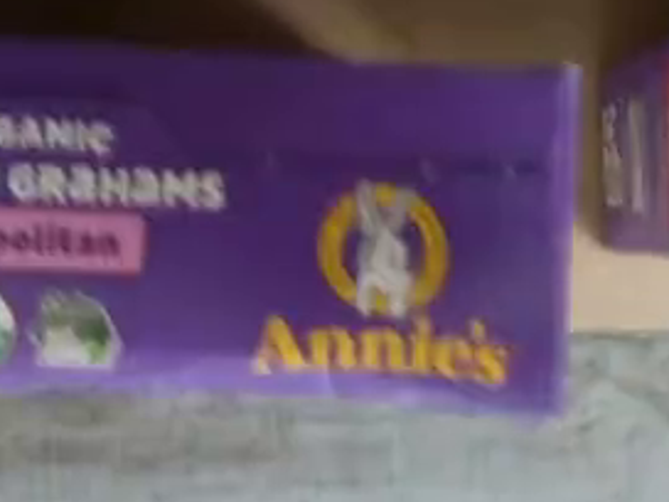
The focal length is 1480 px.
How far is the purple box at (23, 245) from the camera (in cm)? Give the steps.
Actual size ≈ 4.2 cm
Edges: (15, 390), (36, 46)
Size in the image = √((36 - 15)² + (390 - 46)²) = 345 px
Distance from the camera = focal length · actual size / size in the image = 1480 · 4.2 / 345 = 18.0 cm
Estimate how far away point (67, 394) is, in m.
0.455
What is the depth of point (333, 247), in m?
0.181
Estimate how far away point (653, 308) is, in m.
0.383
